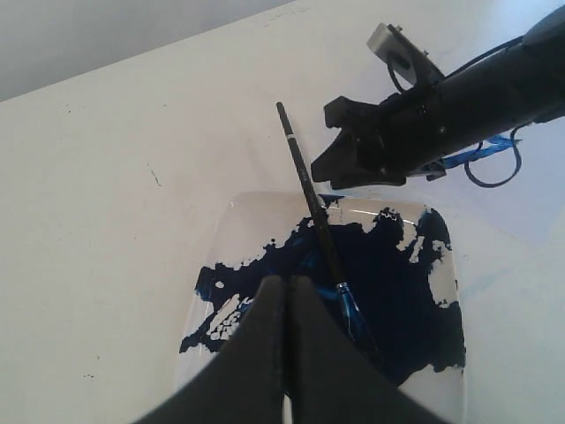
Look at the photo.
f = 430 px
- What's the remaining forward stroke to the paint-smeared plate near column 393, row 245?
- The paint-smeared plate near column 393, row 245 is 0.296 m ahead.
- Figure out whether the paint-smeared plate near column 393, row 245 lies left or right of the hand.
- My answer: right.
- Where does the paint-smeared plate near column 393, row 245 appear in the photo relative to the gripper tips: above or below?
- The paint-smeared plate near column 393, row 245 appears above the gripper tips in the photo.
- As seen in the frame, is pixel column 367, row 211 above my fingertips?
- Yes.
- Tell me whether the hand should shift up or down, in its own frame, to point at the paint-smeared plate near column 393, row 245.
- Shift down.
